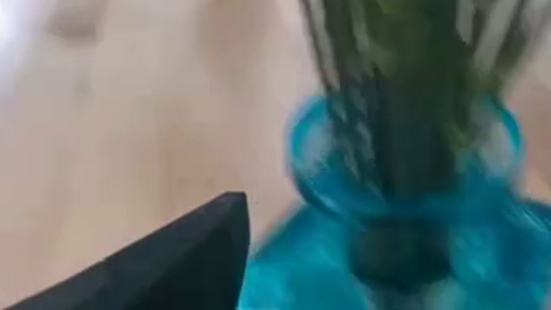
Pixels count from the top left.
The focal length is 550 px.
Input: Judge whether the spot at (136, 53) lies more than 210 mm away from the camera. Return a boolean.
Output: true
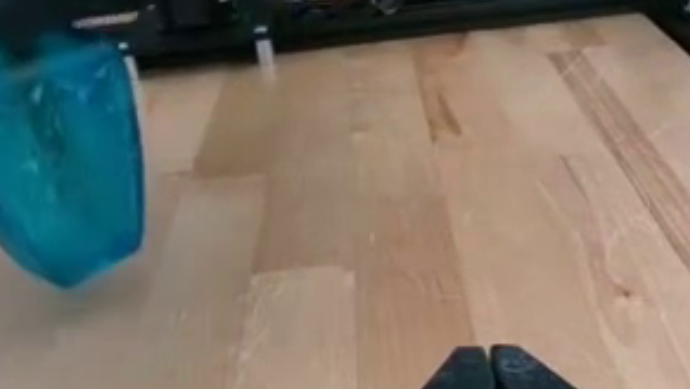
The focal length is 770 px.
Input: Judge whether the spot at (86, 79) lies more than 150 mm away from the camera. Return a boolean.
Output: true
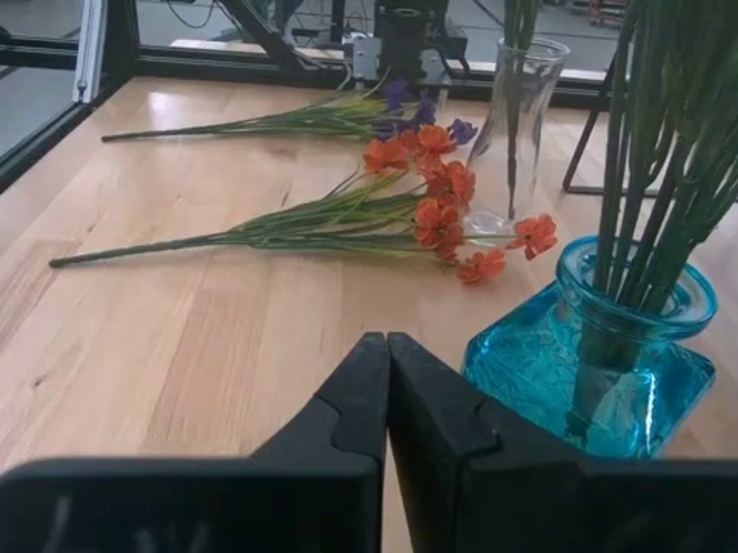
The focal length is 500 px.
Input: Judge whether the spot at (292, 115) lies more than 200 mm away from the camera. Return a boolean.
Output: true
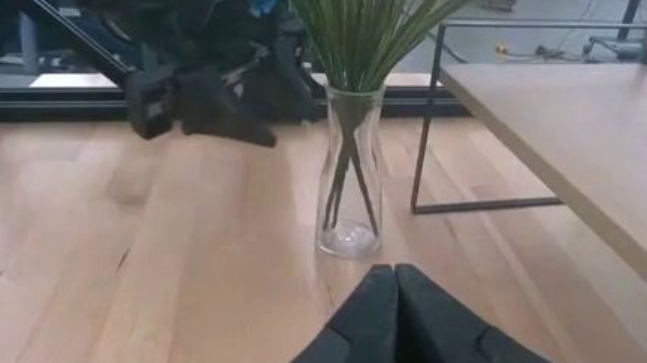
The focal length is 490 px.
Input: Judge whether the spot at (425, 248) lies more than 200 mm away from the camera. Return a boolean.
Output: true
